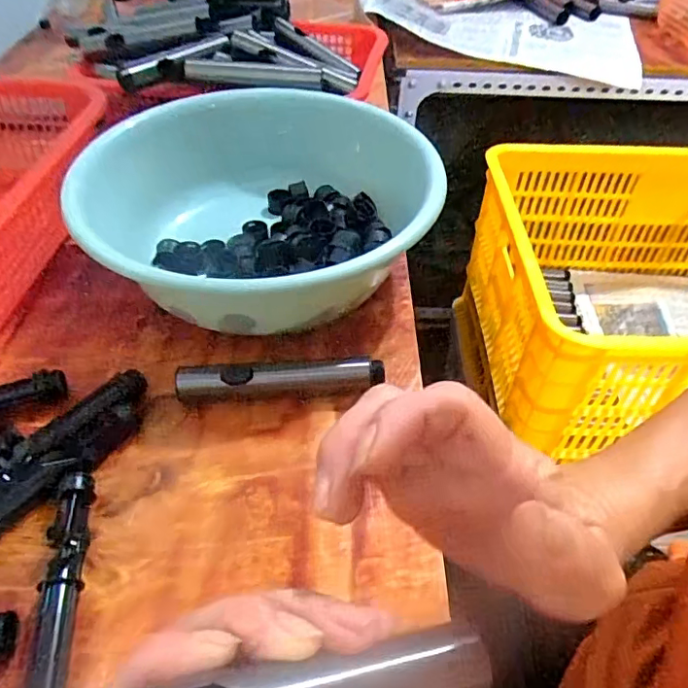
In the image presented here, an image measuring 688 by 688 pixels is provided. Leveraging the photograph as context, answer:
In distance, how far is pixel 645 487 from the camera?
0.251m

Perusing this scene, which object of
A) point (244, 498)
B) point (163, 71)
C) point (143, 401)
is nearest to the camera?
point (244, 498)

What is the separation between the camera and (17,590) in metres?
0.312

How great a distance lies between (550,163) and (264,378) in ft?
2.087

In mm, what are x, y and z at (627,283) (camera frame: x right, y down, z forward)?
(485, -104, 933)

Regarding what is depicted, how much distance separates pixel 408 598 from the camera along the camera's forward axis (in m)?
0.315

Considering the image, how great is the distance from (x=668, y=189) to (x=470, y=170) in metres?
0.331

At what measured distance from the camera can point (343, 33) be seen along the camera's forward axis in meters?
0.733

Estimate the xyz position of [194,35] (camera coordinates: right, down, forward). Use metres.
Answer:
(-0.164, -0.340, 0.600)

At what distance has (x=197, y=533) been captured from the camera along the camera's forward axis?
13.22 inches

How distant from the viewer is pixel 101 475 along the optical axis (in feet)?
1.177

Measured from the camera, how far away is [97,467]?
0.362 metres

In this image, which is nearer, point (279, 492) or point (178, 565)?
point (178, 565)

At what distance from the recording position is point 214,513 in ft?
1.135

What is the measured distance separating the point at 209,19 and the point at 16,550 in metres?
0.581

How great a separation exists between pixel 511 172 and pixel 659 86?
0.314 metres

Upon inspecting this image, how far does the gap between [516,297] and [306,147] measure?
321 millimetres

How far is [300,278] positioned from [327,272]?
0.019 meters

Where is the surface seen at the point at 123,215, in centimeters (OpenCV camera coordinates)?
(-20.5, -12.0, 50.8)

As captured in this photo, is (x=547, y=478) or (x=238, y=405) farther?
(x=238, y=405)

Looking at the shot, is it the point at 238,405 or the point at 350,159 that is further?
the point at 350,159

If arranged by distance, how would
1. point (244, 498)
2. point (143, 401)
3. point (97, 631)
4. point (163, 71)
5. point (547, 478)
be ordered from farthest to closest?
point (163, 71) → point (143, 401) → point (244, 498) → point (97, 631) → point (547, 478)

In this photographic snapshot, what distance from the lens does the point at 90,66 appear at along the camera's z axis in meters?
0.631
